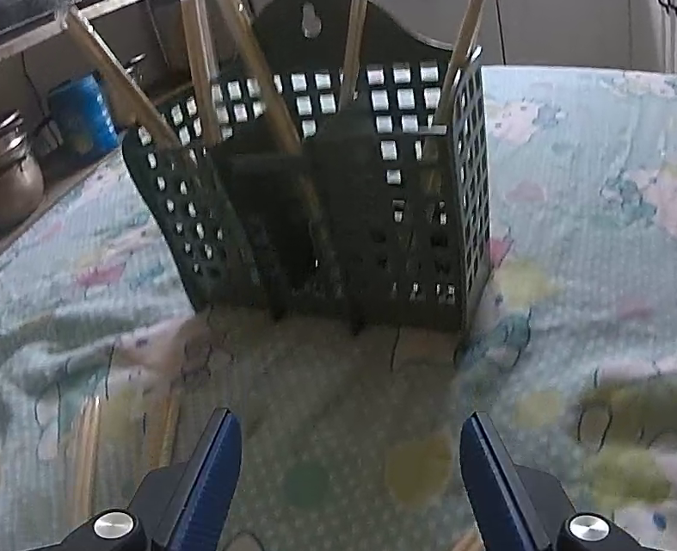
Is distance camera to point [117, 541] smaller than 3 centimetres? no
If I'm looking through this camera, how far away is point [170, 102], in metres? Looks like 0.287 metres.
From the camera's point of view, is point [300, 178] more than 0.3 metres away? no
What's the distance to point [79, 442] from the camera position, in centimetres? About 24.7 centimetres.
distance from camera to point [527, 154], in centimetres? Around 38.4 centimetres.
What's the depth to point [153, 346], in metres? Point [153, 346] sits about 0.296 metres away.
